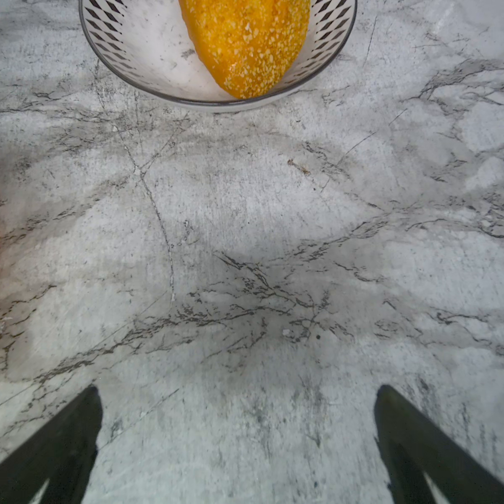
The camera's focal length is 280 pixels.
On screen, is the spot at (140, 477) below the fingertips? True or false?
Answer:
True
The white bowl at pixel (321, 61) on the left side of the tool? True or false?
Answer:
False
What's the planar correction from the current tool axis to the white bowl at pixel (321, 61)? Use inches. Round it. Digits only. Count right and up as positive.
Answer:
2, 4
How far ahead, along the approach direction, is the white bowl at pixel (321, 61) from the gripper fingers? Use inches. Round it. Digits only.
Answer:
7
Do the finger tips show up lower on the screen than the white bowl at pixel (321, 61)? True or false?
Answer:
True
